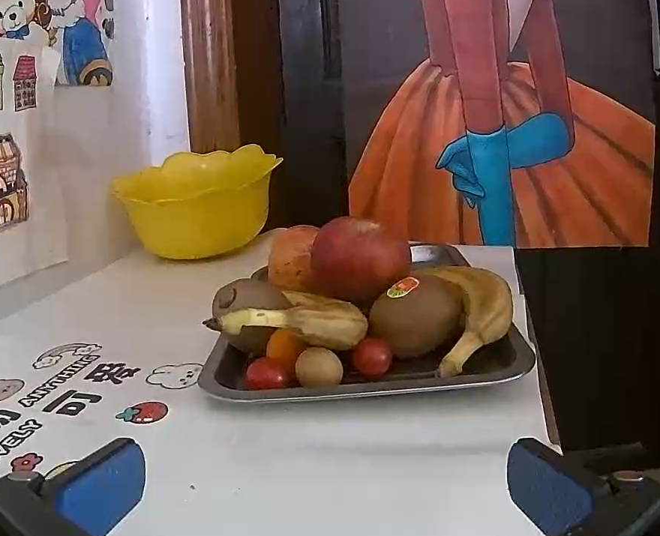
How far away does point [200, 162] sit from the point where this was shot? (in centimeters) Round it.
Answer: 77
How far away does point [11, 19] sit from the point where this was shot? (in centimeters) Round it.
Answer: 50
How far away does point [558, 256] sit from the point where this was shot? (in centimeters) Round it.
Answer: 101
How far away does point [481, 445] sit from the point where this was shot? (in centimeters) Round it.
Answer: 26
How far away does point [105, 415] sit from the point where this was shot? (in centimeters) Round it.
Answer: 31
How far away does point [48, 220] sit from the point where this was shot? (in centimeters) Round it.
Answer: 58
